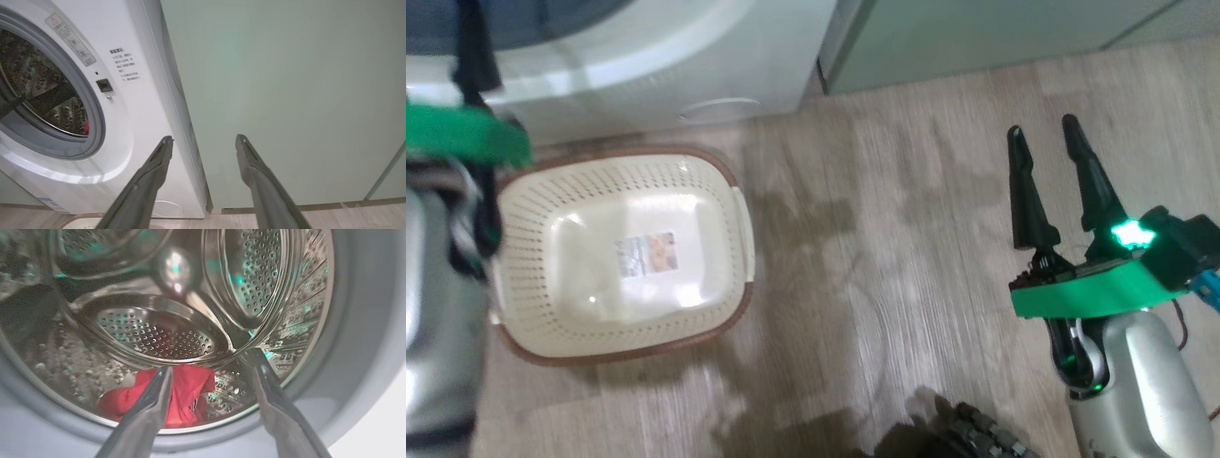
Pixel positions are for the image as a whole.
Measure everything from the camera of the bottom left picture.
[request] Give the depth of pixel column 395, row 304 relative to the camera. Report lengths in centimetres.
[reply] approx. 11.1 cm
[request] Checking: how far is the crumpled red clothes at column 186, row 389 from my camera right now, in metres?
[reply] approx. 0.335 m
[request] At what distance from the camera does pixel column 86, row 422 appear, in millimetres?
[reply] approx. 239 mm
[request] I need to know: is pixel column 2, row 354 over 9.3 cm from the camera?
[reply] yes
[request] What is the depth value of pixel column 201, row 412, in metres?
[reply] approx. 0.311 m
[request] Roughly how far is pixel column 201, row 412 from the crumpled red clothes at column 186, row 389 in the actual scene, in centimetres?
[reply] approx. 4.5 cm
